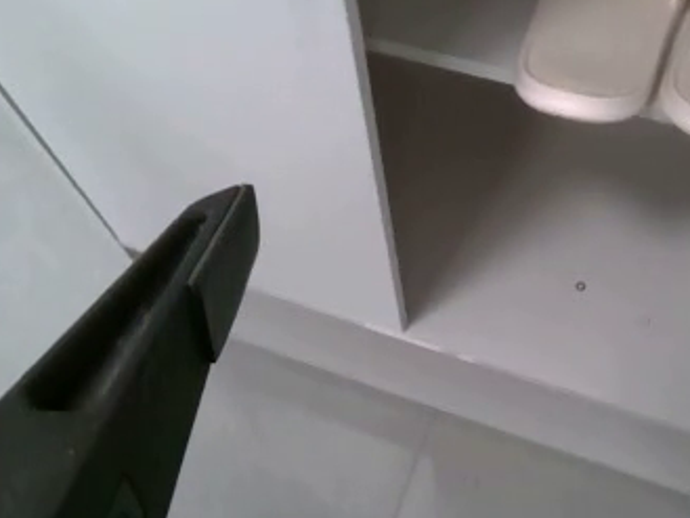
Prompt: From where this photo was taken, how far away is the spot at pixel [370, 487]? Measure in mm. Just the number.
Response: 640

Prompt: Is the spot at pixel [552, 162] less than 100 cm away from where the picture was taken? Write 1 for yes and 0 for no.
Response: 1

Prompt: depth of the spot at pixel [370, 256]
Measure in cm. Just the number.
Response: 45.6

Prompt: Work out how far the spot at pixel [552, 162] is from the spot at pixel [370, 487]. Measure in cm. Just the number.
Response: 34.0

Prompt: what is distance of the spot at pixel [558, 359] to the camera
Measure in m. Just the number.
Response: 0.511

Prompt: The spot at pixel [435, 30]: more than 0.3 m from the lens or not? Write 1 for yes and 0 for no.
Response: 1

